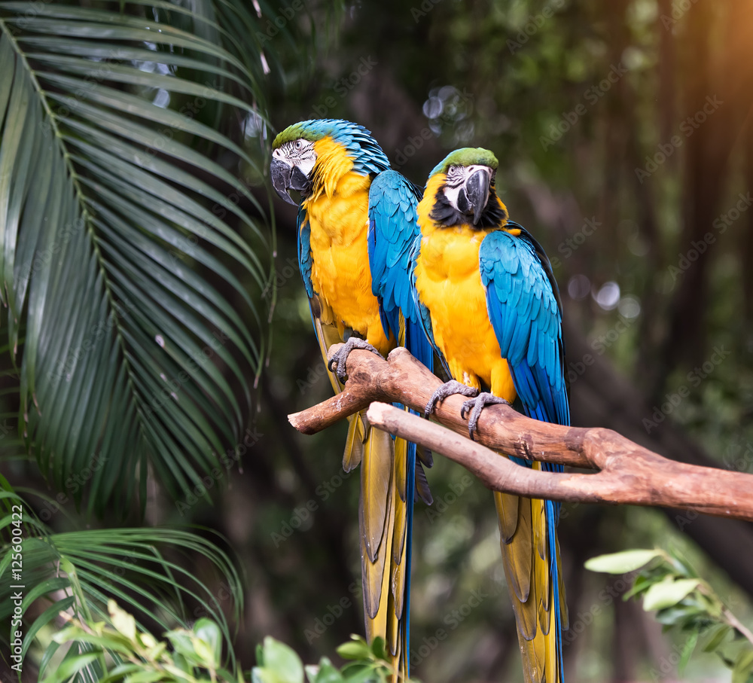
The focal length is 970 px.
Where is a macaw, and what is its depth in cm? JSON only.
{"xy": [361, 318], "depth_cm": 136.4}
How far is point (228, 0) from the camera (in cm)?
143.2
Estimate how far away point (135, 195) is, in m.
1.300
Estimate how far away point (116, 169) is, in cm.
129.3
